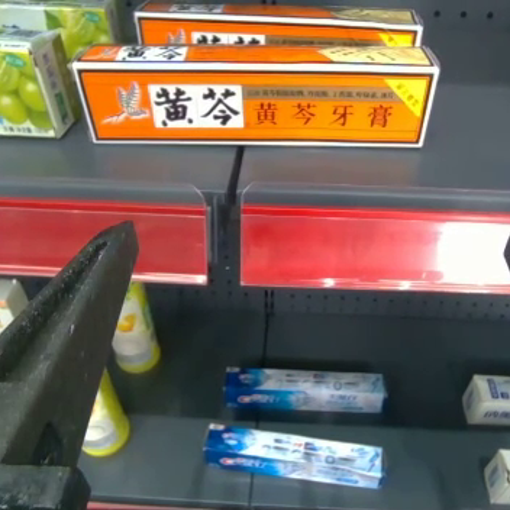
the orange box at (262, 94) width:
0.051 meters
the orange box at (262, 94) major axis length:
0.189 meters
line length the white box at (507, 400) to the yellow bottle at (107, 425):
0.479 meters
